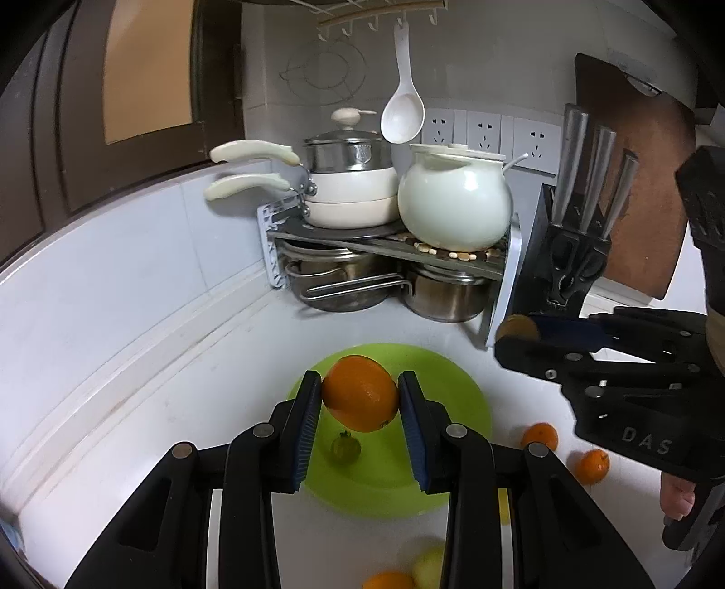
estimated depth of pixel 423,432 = 79 mm
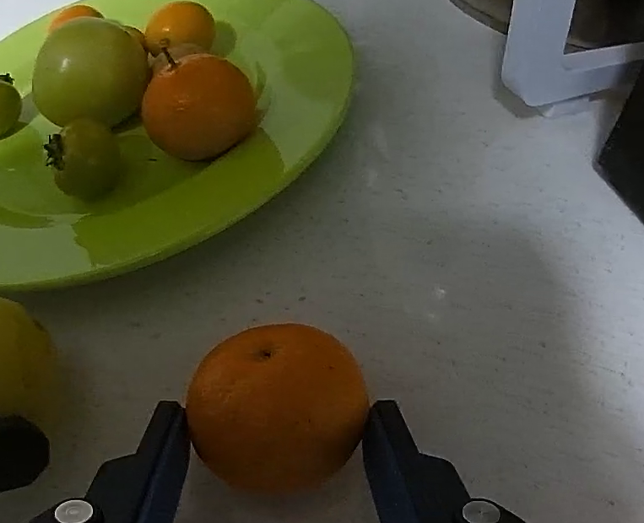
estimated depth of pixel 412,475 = 88 mm
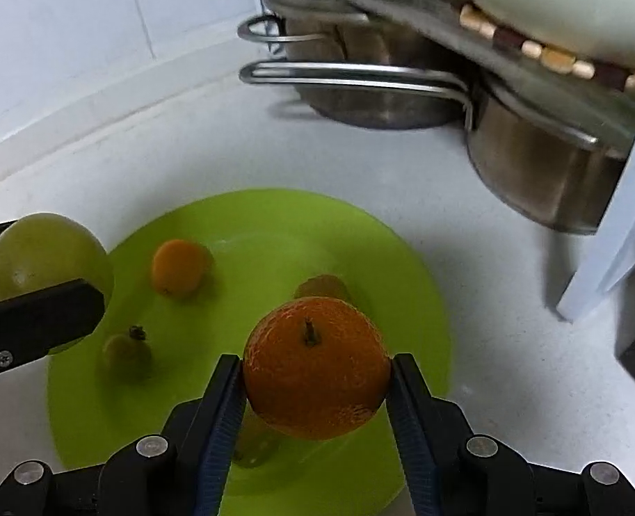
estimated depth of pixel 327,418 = 103 mm
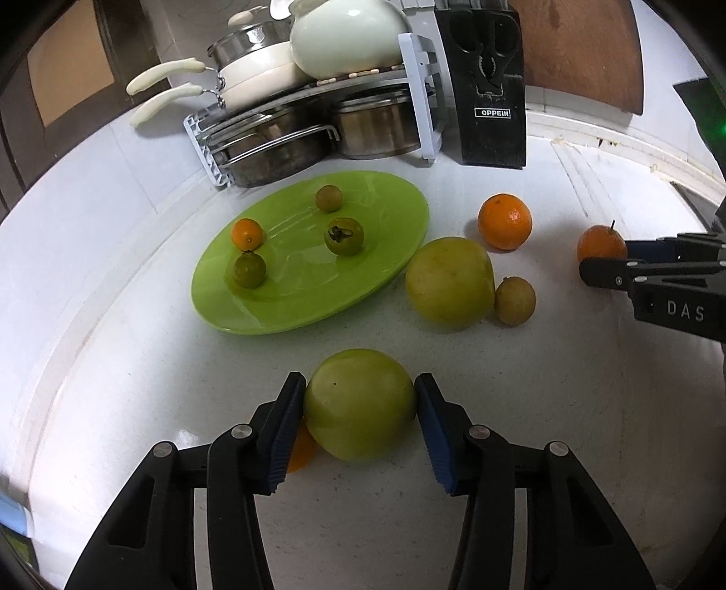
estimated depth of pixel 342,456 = 99 mm
